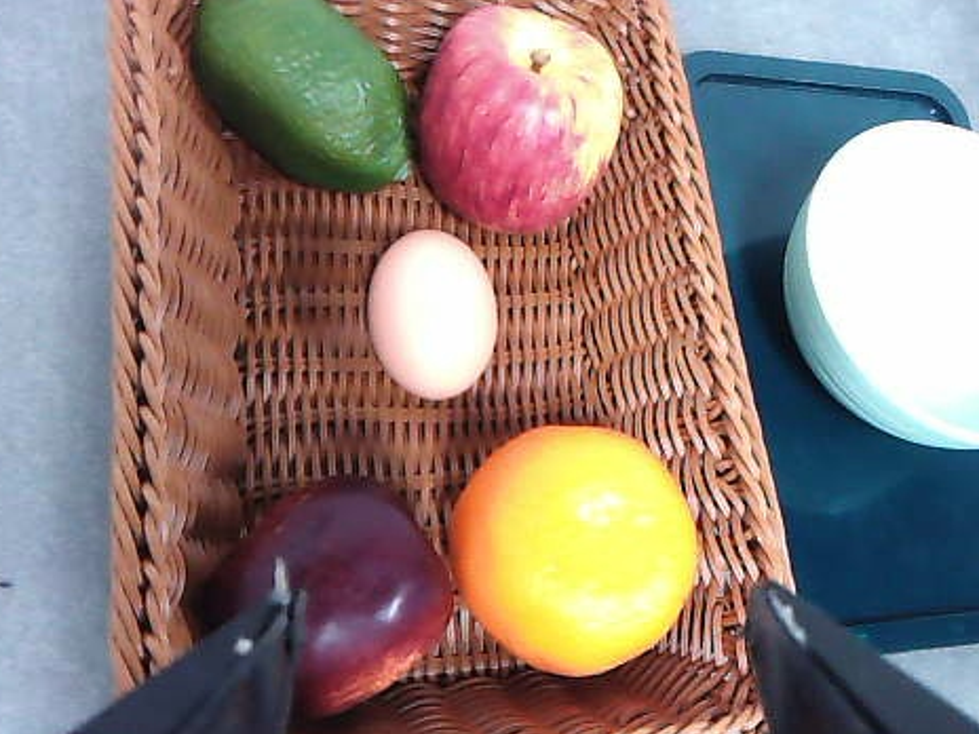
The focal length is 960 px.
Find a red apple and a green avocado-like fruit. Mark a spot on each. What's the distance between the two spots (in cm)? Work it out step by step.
Red apple: at (520, 110), depth ≈ 31.2 cm
Green avocado-like fruit: at (290, 74), depth ≈ 31.2 cm
Offset in the image plane ≈ 7.5 cm
Depth offset = 31.2 - 31.2 = 0.0 cm
Total distance = √(offset in the image plane² + depth offset²) = √(7.5² + 0.0²) = 7.5 cm
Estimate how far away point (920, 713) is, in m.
0.09
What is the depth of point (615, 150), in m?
0.38
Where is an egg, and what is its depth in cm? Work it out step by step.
Pixel: (431, 292)
Opposite edges: (432, 230), (432, 399)
Size in the image = 399 - 230 = 169 px
Physical size ≈ 5.8 cm
Depth = focal length × physical size / size in the image = 960 × 5.8 / 169 = 32.9 cm
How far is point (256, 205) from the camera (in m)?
0.35
